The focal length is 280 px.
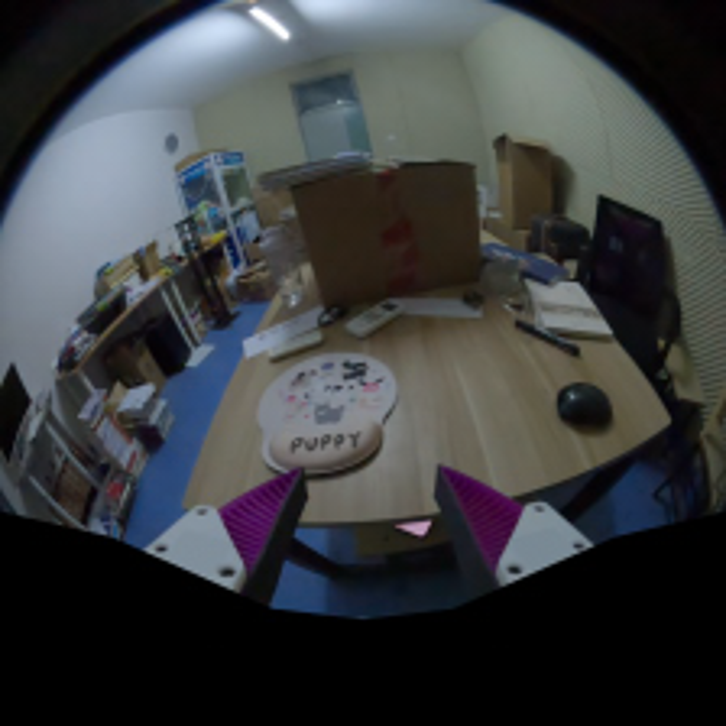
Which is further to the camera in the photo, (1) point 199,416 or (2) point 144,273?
(2) point 144,273

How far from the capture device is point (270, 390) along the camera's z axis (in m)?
0.489

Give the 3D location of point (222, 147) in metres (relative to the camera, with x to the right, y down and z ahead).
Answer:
(-2.065, -3.133, 2.789)

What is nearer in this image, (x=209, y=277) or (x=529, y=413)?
(x=529, y=413)

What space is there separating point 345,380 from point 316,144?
3.857 m

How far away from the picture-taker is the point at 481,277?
670mm

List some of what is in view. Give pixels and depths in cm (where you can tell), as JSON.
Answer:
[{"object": "mouse", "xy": [585, 403], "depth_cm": 29.5}, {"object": "big cardboard box", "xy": [390, 228], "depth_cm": 57.3}, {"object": "dark office chair", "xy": [633, 277]}, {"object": "floor", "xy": [196, 406], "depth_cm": 162.8}, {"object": "notebook", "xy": [565, 312], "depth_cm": 48.3}]

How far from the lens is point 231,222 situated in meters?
2.826

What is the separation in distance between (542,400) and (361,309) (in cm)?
45.0

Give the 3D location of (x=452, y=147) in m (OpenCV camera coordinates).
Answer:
(1.166, -2.826, 2.776)

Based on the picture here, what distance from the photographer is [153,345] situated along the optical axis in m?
1.833

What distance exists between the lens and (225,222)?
2.818 meters

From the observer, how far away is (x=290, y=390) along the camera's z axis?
481 mm

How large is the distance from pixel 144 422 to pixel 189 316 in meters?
1.389

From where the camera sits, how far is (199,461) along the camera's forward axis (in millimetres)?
386

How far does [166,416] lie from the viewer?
1.461 meters

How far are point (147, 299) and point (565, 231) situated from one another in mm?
3468

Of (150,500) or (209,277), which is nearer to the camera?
(150,500)
